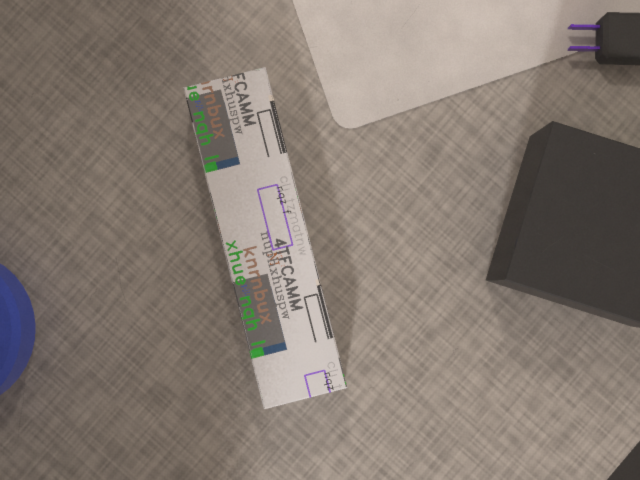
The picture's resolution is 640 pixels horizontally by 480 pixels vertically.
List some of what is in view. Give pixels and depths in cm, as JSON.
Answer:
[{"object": "box", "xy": [265, 238], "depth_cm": 51.2}]

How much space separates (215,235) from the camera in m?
0.551

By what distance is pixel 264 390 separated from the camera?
508 millimetres

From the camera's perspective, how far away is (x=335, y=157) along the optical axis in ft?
1.817

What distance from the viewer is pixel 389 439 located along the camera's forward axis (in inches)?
21.52

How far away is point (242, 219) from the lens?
1.682ft

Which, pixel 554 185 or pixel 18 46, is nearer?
pixel 554 185

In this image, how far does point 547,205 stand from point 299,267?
0.137 m

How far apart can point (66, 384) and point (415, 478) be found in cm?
21.1

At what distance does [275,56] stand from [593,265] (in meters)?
0.220

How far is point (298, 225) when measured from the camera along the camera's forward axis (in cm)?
51.3

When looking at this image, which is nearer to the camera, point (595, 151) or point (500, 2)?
point (595, 151)

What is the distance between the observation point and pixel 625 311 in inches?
19.54

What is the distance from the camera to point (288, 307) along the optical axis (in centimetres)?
51.1

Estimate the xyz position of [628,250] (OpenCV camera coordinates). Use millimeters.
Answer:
(164, 6, 498)

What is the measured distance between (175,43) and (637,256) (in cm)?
29.0

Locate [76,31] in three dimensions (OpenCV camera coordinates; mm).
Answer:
(-145, -124, 556)

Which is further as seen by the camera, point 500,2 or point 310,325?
point 500,2
